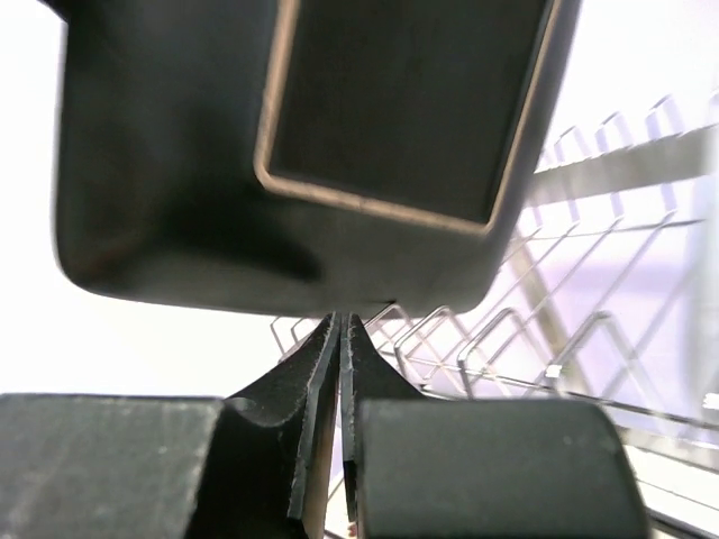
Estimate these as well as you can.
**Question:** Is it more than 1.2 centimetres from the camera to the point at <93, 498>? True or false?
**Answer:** true

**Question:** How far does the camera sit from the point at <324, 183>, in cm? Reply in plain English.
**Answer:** 14.0 centimetres from the camera.

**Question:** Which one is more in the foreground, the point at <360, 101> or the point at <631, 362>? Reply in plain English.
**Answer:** The point at <360, 101> is closer to the camera.

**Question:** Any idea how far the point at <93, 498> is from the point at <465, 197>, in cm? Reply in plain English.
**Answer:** Approximately 15.8 centimetres.

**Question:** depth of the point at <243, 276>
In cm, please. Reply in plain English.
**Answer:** Approximately 14.9 centimetres.

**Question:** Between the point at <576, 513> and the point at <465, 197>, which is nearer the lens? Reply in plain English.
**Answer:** The point at <576, 513> is closest.

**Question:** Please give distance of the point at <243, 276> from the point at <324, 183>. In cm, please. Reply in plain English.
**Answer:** Roughly 4.2 centimetres in a straight line.

